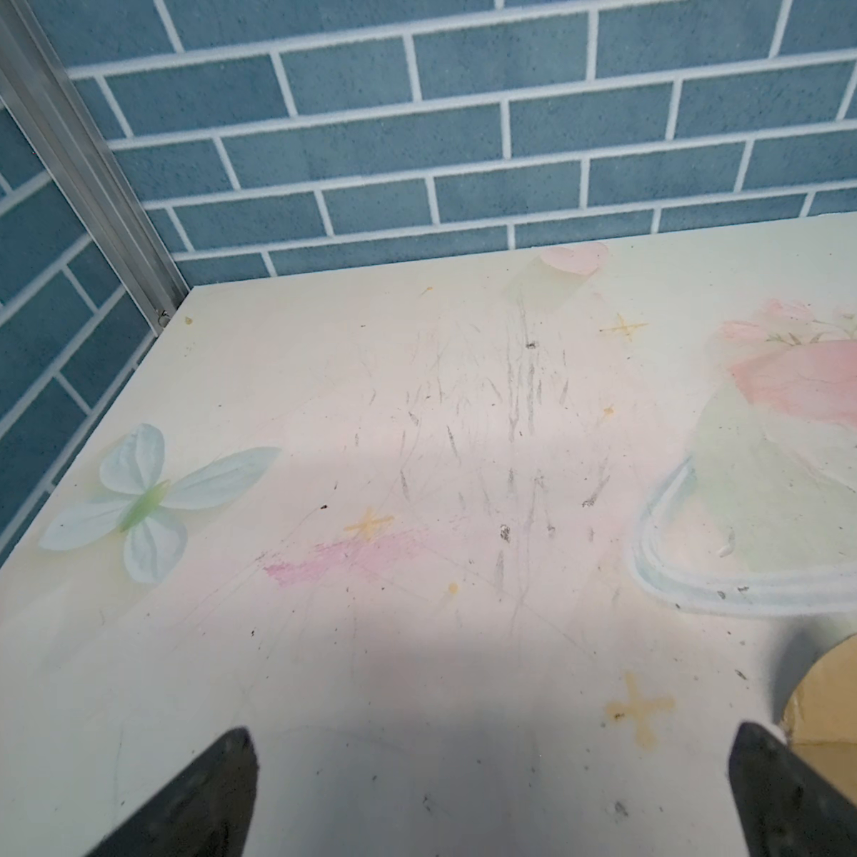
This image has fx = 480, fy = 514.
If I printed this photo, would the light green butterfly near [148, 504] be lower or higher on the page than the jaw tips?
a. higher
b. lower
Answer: a.
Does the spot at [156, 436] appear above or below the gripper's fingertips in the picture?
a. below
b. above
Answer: b.
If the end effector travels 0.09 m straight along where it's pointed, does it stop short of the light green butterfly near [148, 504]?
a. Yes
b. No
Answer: a.
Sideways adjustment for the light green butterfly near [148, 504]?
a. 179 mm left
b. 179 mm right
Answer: a.
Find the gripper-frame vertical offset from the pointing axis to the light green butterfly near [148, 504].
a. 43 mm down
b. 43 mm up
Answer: a.
